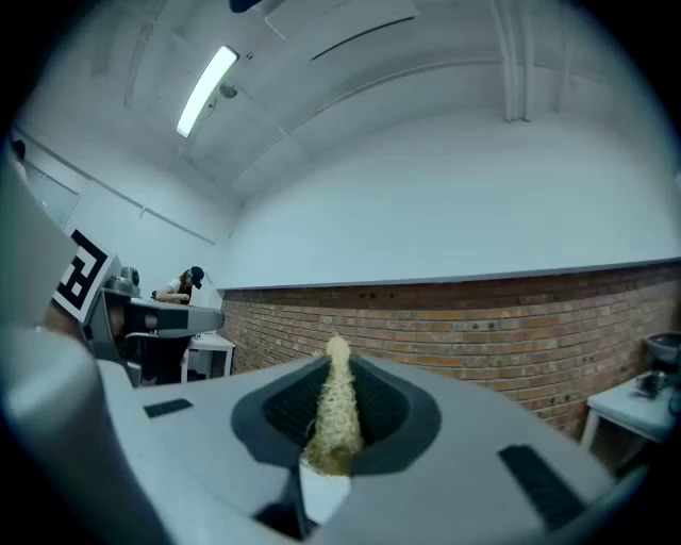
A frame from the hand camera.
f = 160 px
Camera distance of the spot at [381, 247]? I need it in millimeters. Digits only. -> 898
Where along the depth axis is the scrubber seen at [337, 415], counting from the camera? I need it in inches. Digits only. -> 3
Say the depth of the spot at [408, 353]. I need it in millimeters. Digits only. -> 765
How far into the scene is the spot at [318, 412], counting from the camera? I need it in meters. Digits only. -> 0.08
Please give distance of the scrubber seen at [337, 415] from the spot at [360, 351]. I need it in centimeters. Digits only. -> 91
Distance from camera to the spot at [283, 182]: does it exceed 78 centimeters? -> yes
